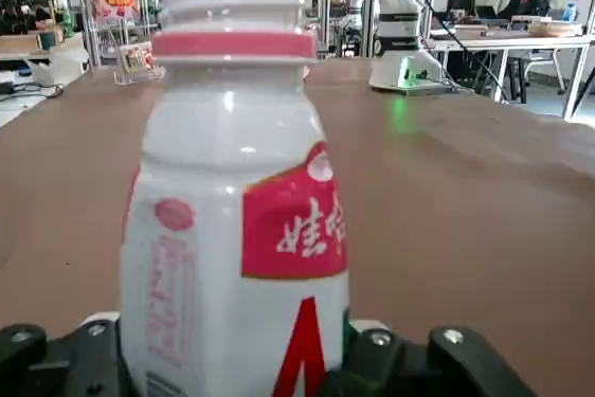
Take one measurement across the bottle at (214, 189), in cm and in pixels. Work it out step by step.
Actual size ≈ 4.8 cm
Opposite edges: (132, 189), (337, 189)
Apparent size = 337 - 132 = 205 px
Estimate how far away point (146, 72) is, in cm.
137.2
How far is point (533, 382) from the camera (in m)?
0.272
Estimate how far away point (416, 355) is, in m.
0.106
